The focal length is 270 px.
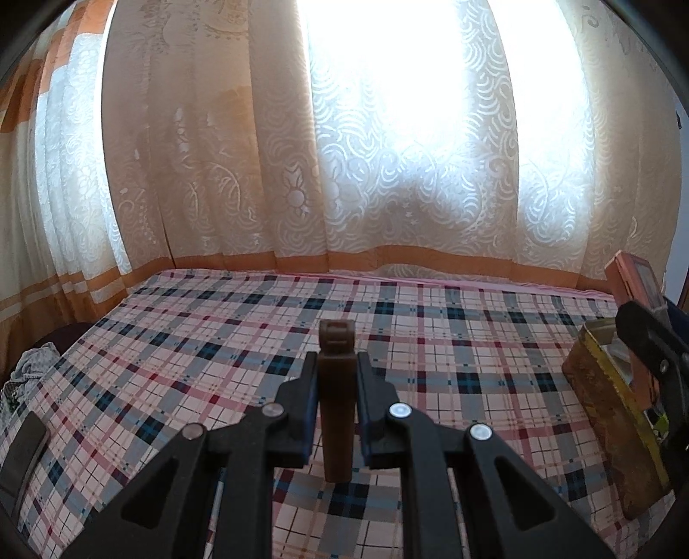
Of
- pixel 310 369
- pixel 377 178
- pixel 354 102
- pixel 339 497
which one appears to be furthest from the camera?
pixel 377 178

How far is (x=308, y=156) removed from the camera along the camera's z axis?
294 mm

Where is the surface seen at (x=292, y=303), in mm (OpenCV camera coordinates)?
(-54, 12, 322)

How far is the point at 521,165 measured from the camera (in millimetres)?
252

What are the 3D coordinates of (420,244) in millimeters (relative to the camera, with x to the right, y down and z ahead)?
(121, -72, 366)

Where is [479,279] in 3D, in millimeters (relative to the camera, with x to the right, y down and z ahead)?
(205, -22, 337)

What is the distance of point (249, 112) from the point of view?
282 millimetres

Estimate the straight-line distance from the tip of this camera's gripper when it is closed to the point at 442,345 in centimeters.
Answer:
15.1

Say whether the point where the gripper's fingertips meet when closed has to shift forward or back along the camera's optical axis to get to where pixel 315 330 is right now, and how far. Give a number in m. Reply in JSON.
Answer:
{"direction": "forward", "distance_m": 0.143}

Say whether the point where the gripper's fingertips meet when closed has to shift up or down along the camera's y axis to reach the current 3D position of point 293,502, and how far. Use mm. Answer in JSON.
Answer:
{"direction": "down", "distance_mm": 91}

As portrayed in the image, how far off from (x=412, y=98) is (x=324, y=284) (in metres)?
0.284

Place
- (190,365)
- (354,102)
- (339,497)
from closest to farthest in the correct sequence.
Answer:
1. (339,497)
2. (190,365)
3. (354,102)

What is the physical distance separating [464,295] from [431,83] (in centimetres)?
28.3

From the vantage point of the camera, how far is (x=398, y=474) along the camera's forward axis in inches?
5.30

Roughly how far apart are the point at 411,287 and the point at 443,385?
16.4 centimetres

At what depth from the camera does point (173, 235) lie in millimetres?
410

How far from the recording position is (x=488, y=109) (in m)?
0.214

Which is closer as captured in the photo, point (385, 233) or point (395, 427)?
point (395, 427)

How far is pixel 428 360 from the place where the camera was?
8.83 inches

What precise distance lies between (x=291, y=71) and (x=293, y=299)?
295mm

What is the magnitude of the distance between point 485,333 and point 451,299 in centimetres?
7.2

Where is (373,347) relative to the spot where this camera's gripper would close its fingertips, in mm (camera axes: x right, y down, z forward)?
(35, 16, 116)

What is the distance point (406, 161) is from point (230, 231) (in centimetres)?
28.7

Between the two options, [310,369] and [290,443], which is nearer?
[290,443]

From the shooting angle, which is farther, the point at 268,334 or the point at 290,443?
the point at 268,334

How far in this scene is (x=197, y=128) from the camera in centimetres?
30.0

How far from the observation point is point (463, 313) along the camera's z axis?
283mm
